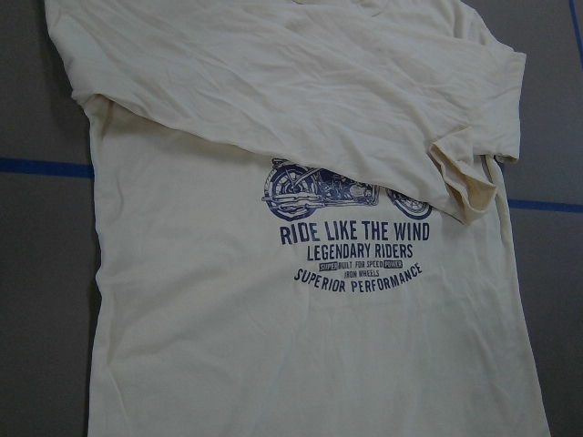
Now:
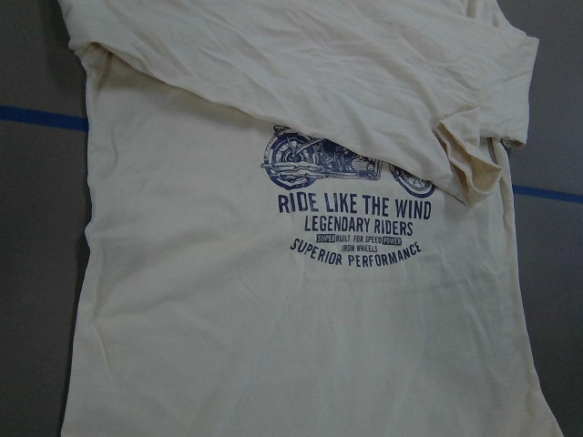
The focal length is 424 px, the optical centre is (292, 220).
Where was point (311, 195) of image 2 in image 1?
[311, 225]
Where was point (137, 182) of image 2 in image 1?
[143, 225]
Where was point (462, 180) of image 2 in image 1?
[458, 200]
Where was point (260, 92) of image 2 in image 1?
[258, 127]
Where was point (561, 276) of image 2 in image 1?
[561, 286]
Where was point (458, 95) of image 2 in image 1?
[450, 115]
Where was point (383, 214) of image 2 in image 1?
[382, 238]
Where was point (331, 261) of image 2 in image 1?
[334, 289]
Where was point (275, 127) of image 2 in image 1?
[273, 160]
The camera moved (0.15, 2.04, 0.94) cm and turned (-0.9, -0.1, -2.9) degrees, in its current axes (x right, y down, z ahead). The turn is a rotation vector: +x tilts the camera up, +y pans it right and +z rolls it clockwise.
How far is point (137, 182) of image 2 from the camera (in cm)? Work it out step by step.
Same point in image 1: (143, 225)
Lens distortion: small
Corrected for the turn = (143, 225) rotated by (0.9, 0.1, 2.9) degrees = (144, 211)
Disparity in y = 211 - 182 = 29 px
Pixels from centre = 211 - 220 = -9 px
Depth = (focal length × move down - pixels from centre × move ahead) / disparity = (424 × 2.04 - (-9) × 0.94) / 29 = (864.96 - (-8.46)) / 29 = 873.42 / 29 = 30.1 cm
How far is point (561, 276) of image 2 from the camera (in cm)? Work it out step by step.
Same point in image 1: (561, 286)
Lens distortion: small
Corrected for the turn = (561, 286) rotated by (0.9, 0.1, 2.9) degrees = (558, 293)
Disparity in y = 293 - 276 = 17 px
Pixels from centre = 293 - 220 = 73 px
Depth = (focal length × move down - pixels from centre × move ahead) / disparity = (424 × 2.04 - 73 × 0.94) / 17 = (864.96 - 68.62) / 17 = 796.34 / 17 = 46.8 cm
